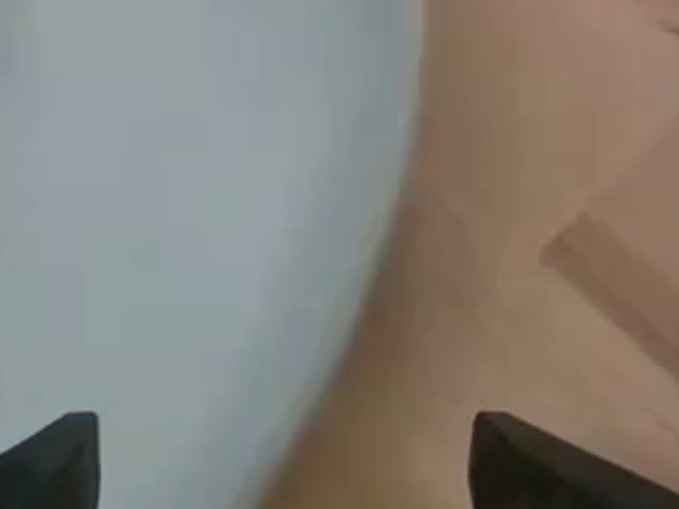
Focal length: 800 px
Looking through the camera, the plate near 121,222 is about 0.214 metres away.
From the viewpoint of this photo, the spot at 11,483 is 0.077 metres away.
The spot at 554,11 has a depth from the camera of 0.164 metres.
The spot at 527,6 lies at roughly 0.168 metres from the camera.
